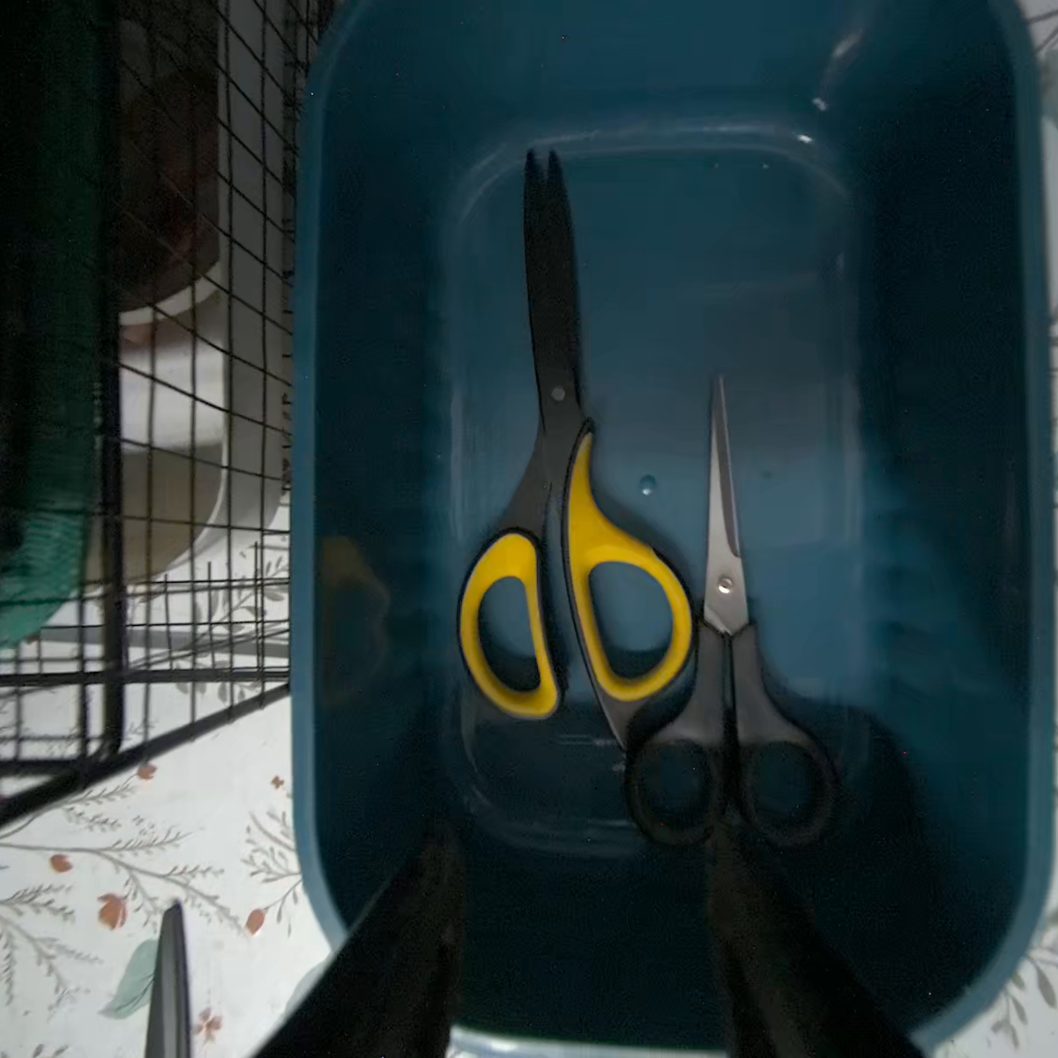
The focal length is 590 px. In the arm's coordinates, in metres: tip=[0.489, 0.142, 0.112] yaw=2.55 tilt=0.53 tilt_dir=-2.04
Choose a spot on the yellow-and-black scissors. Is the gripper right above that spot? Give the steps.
Yellow-and-black scissors: at (569, 548)
Going straight down, the gripper lands at: (634, 715)
Error right in the image ≈ -0.021 m
Error up in the image ≈ 0.049 m
Image right, in the arm's axes = (cos(yaw), sin(yaw)) = (cos(2.55), sin(2.55)) = (-0.830, 0.558)
Image up, in the arm's axes = (-sin(yaw), cos(yaw)) = (-0.558, -0.830)
Move = error right × image right + error up × image up = -0.021 × (-0.830, 0.558) + 0.049 × (-0.558, -0.830) = (-0.010, -0.052) m
New position = tip + move = (0.489, 0.142) + (-0.010, -0.052) = (0.479, 0.090) m
Length of the move = √((-0.010)² + (-0.052)²) = 0.053 m
Lined up (within 0.02 m)? 0.053 ≥ 0.02, so no
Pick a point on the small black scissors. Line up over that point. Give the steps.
Small black scissors: at (725, 696)
Going straight down, the gripper lands at: (634, 715)
Error right in the image ≈ 0.028 m
Error up in the image ≈ 0.007 m
Image right, in the arm's axes = (cos(yaw), sin(yaw)) = (cos(2.55), sin(2.55)) = (-0.830, 0.558)
Image up, in the arm's axes = (-sin(yaw), cos(yaw)) = (-0.558, -0.830)
Move = error right × image right + error up × image up = 0.028 × (-0.830, 0.558) + 0.007 × (-0.558, -0.830) = (-0.027, 0.010) m
New position = tip + move = (0.489, 0.142) + (-0.027, 0.010) = (0.462, 0.152) m
Length of the move = √((-0.027)² + 0.010²) = 0.029 m
Lined up before moving (within 0.02 m)? 0.029 ≥ 0.02, so no
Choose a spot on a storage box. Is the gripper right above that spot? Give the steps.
Storage box: at (953, 458)
Going straight down, the gripper lands at: (634, 715)
Error right in the image ≈ 0.083 m
Error up in the image ≈ 0.070 m
Image right, in the arm's axes = (cos(yaw), sin(yaw)) = (cos(2.55), sin(2.55)) = (-0.830, 0.558)
Image up, in the arm's axes = (-sin(yaw), cos(yaw)) = (-0.558, -0.830)
Move = error right × image right + error up × image up = 0.083 × (-0.830, 0.558) + 0.070 × (-0.558, -0.830) = (-0.108, -0.012) m
New position = tip + move = (0.489, 0.142) + (-0.108, -0.012) = (0.381, 0.130) m
Length of the move = √((-0.108)² + (-0.012)²) = 0.109 m
Lined up (within 0.02 m)? 0.109 ≥ 0.02, so no
